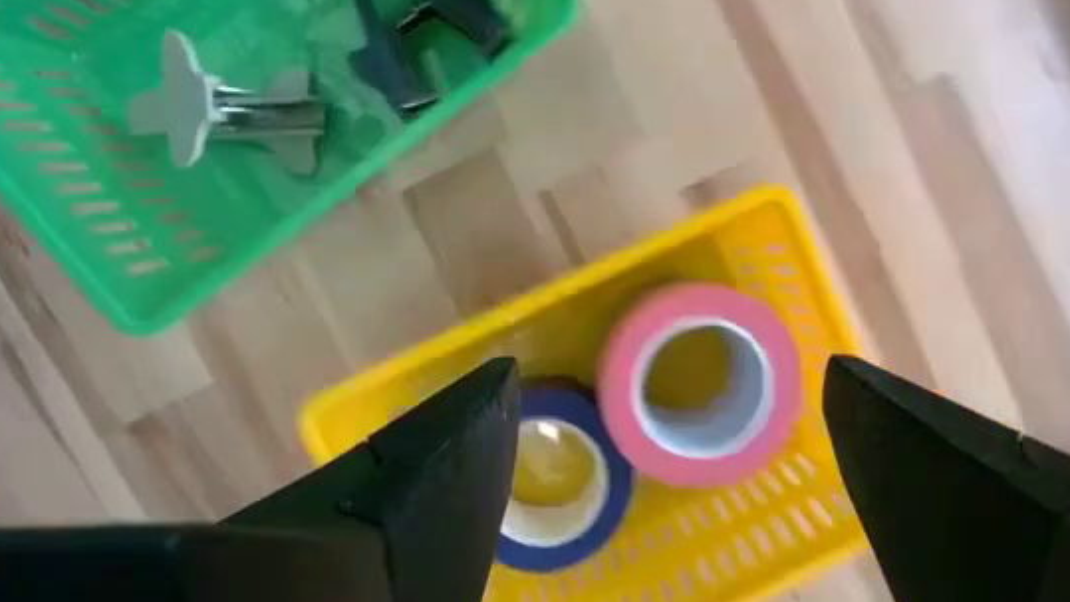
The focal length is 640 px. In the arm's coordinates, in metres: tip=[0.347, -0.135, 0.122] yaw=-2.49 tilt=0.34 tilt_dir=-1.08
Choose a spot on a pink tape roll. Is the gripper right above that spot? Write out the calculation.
Pink tape roll: pixel (699, 384)
Where the gripper would land: (639, 330)
Gap right in the picture: about 0.026 m
Gap up in the picture: about -0.025 m
Picture right, in the arm's axes = (cos(yaw), sin(yaw)) = (cos(-2.49), sin(-2.49)) = (-0.795, -0.606)
Picture up, in the arm's axes = (-sin(yaw), cos(yaw)) = (0.606, -0.795)
Move = gap right * picture right + gap up * picture up = 0.026 * (-0.795, -0.606) + (-0.025) * (0.606, -0.795) = (-0.036, 0.004) m
Target = tip + move = (0.347, -0.135) + (-0.036, 0.004) = (0.311, -0.131) m
Length of the move = sqrt((-0.036)^2 + 0.004^2) = 0.036 m
Lined up (within 0.02 m)? 0.036 >= 0.02, so no
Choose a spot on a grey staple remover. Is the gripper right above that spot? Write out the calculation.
Grey staple remover: pixel (209, 106)
Where the gripper would land: (639, 330)
Gap right in the picture: about -0.119 m
Gap up in the picture: about 0.062 m
Picture right, in the arm's axes = (cos(yaw), sin(yaw)) = (cos(-2.49), sin(-2.49)) = (-0.795, -0.606)
Picture up, in the arm's axes = (-sin(yaw), cos(yaw)) = (0.606, -0.795)
Move = gap right * picture right + gap up * picture up = -0.119 * (-0.795, -0.606) + 0.062 * (0.606, -0.795) = (0.132, 0.023) m
Target = tip + move = (0.347, -0.135) + (0.132, 0.023) = (0.479, -0.112) m
Length of the move = sqrt(0.132^2 + 0.023^2) = 0.134 m
Lined up (within 0.02 m)? 0.134 >= 0.02, so no
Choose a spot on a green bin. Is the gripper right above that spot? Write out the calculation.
Green bin: pixel (211, 191)
Where the gripper would land: (639, 330)
Gap right in the picture: about -0.145 m
Gap up in the picture: about 0.044 m
Picture right, in the arm's axes = (cos(yaw), sin(yaw)) = (cos(-2.49), sin(-2.49)) = (-0.795, -0.606)
Picture up, in the arm's axes = (-sin(yaw), cos(yaw)) = (0.606, -0.795)
Move = gap right * picture right + gap up * picture up = -0.145 * (-0.795, -0.606) + 0.044 * (0.606, -0.795) = (0.142, 0.053) m
Target = tip + move = (0.347, -0.135) + (0.142, 0.053) = (0.489, -0.082) m
Length of the move = sqrt(0.142^2 + 0.053^2) = 0.152 m
Lined up (within 0.02 m)? 0.152 >= 0.02, so no
